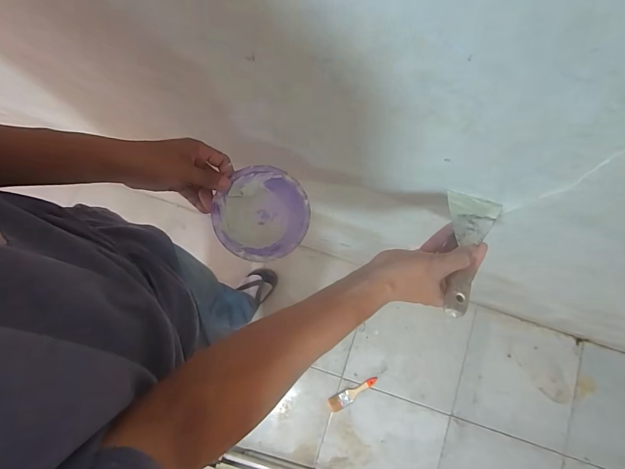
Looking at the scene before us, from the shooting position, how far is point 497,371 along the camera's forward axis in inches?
48.72

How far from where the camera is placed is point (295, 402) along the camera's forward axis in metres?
1.272

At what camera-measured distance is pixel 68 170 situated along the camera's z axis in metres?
0.426

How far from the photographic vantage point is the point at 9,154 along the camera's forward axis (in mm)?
397

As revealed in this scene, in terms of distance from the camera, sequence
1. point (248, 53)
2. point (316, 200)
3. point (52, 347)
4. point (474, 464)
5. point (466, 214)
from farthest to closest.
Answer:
point (474, 464) → point (316, 200) → point (466, 214) → point (248, 53) → point (52, 347)

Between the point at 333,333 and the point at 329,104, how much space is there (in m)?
0.240

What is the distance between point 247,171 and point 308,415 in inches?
41.34

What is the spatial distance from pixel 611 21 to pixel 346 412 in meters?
1.276

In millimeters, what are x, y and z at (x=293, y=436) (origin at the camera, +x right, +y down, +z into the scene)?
(-62, 700, 1249)

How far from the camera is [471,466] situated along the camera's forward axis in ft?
3.858

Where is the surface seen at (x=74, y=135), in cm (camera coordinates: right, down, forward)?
(-26.5, -11.2, 41.9)

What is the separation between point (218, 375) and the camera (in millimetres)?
337

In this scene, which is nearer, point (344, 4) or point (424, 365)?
point (344, 4)

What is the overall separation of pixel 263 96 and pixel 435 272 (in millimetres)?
277

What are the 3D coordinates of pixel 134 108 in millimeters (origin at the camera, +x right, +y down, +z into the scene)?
(-277, -198, 581)

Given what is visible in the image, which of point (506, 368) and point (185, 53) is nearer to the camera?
point (185, 53)

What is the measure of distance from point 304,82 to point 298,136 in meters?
0.122

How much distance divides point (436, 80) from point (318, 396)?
1199 mm

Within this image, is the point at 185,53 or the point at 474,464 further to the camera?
the point at 474,464

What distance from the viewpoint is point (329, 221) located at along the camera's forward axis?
89.5cm

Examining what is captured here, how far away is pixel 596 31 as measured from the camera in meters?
0.200

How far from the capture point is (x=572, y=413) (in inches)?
46.97

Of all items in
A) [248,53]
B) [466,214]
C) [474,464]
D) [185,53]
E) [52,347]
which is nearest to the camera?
[52,347]
